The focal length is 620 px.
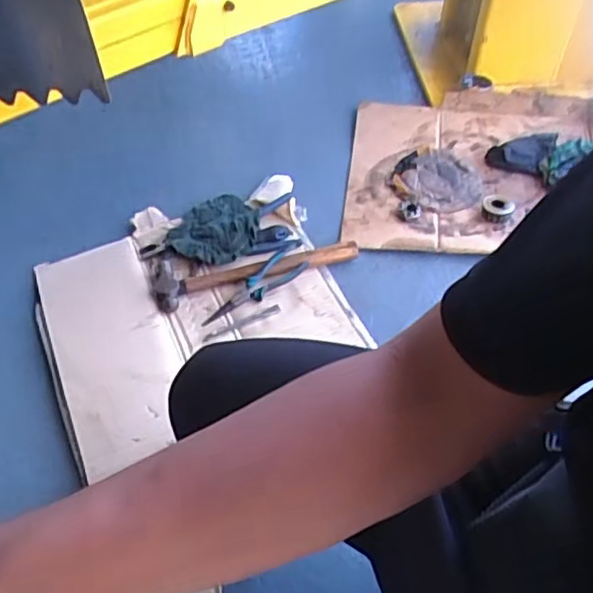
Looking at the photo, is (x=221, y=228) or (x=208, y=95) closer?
(x=221, y=228)

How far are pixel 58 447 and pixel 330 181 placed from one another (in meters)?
1.216

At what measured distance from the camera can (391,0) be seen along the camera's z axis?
1.720 m

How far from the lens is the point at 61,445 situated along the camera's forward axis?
110.8 centimetres

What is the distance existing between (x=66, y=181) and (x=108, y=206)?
145 millimetres

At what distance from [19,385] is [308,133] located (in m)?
1.097

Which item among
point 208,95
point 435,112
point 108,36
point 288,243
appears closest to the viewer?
point 108,36

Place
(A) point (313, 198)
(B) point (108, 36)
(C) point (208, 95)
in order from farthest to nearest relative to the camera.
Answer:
(A) point (313, 198), (C) point (208, 95), (B) point (108, 36)

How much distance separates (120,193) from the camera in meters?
1.634

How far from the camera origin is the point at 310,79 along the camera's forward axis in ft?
5.655

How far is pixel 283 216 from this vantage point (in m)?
1.150

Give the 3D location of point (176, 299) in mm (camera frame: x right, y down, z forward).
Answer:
(-194, 5, 1016)

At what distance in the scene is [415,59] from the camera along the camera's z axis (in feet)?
5.155

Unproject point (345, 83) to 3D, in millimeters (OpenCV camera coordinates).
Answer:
(141, -612, 1809)

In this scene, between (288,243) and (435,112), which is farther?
(435,112)

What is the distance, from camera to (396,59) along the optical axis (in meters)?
1.575

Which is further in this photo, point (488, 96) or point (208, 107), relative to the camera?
point (208, 107)

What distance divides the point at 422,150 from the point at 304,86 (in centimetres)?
56.6

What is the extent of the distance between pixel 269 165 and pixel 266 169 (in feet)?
0.069

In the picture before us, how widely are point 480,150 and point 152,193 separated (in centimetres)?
85.8

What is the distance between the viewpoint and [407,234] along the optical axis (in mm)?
1133

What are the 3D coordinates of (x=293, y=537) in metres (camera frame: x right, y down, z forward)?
(-0.001, 0.125, 0.318)

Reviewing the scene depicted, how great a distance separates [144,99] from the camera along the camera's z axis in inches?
56.74
